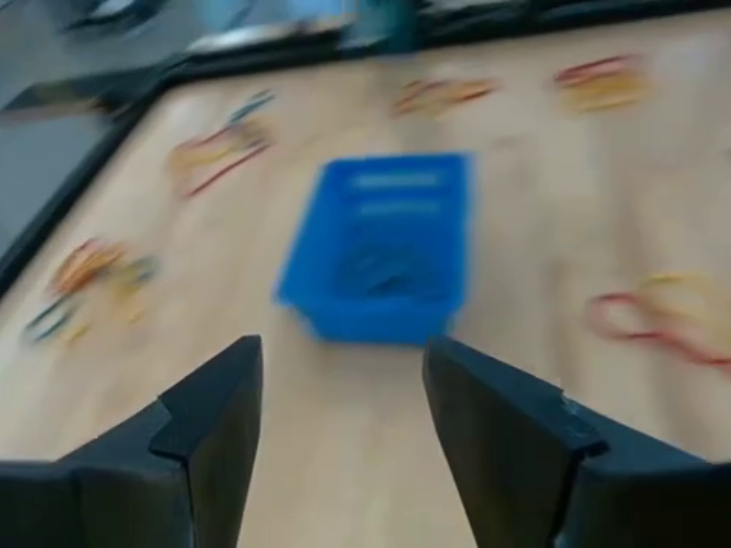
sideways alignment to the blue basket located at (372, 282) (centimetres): 5 to the right
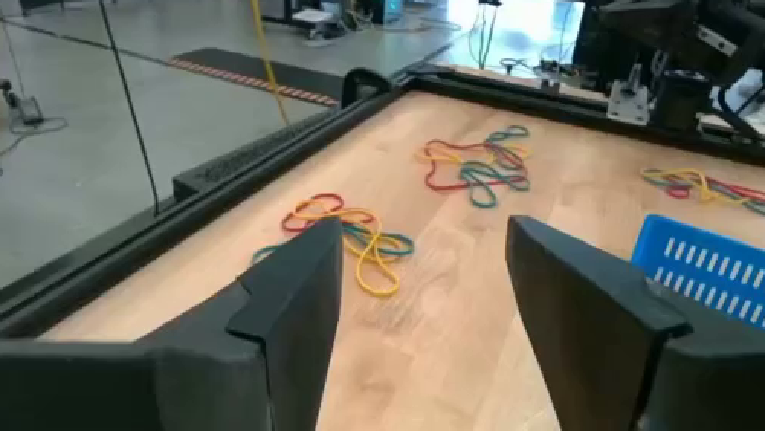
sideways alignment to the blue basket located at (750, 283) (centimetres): 25 to the right
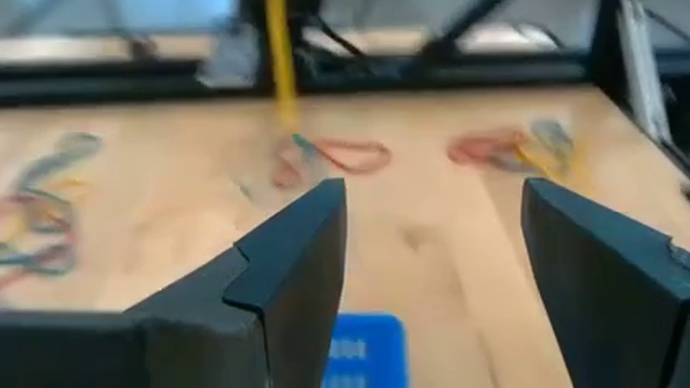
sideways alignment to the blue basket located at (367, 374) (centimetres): 2 to the left
